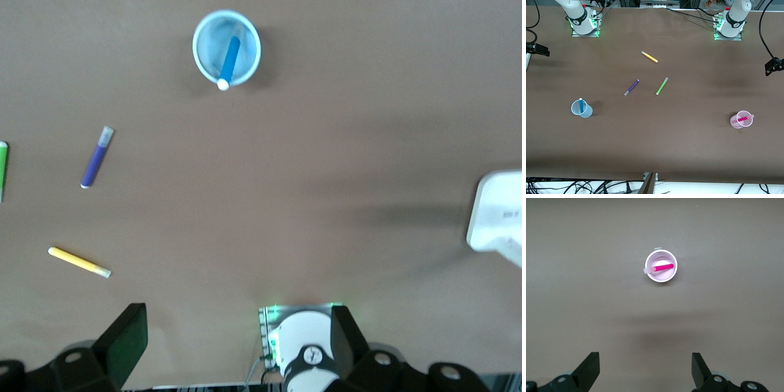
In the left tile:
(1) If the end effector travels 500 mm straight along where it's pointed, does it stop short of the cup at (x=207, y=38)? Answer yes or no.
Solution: No.
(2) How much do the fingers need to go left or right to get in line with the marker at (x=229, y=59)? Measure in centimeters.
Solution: About 3.3 cm to the left, I think.
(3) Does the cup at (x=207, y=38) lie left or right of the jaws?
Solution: Left!
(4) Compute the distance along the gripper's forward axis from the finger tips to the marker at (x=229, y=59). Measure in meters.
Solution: About 0.304 m along the axis.
